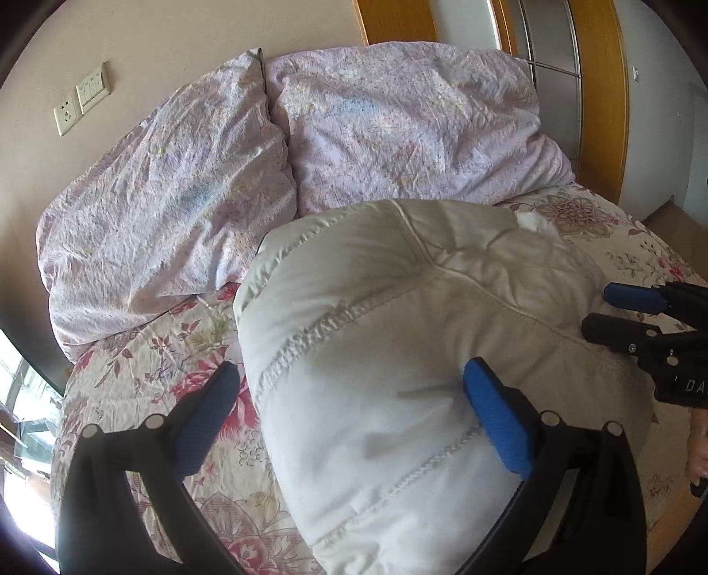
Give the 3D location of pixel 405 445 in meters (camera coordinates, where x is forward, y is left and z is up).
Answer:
(0.096, -0.022, -0.064)

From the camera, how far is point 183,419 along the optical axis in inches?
2.65

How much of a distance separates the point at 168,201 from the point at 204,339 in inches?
8.17

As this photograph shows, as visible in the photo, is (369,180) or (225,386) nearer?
(225,386)

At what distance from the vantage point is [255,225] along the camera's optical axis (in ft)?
1.117

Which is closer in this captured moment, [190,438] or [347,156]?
[190,438]

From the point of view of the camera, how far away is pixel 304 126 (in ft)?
1.146

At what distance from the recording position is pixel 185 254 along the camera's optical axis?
33.2 centimetres

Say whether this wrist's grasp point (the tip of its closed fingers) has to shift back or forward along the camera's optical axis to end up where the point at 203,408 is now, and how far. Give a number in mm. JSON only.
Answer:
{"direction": "back", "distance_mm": 52}

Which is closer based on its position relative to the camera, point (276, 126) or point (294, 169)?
point (276, 126)

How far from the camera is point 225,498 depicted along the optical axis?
0.521 ft

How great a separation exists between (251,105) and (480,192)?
1.238 feet

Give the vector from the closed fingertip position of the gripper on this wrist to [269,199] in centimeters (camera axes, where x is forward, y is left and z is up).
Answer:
(22.3, 11.6, 15.9)

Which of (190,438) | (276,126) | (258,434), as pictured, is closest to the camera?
(190,438)

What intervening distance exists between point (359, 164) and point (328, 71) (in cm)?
17.8

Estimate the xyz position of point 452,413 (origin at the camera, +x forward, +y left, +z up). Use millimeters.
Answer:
(99, -42, -52)

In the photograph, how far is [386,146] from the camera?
0.349 m

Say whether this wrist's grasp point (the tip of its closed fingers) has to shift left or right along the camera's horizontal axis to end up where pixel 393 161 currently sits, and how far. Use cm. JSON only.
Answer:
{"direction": "right", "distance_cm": 5.9}

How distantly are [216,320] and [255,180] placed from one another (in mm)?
197

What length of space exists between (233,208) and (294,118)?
160 mm

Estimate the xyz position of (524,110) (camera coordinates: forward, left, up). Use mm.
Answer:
(392, -361, 375)

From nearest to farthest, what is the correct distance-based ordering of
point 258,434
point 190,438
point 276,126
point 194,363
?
point 190,438 → point 258,434 → point 194,363 → point 276,126

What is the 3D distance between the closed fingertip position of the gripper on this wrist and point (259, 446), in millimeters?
143

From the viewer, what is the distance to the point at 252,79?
0.307 metres

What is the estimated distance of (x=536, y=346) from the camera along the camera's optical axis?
0.392ft

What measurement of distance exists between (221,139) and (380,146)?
0.227m

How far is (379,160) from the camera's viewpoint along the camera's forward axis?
352 millimetres
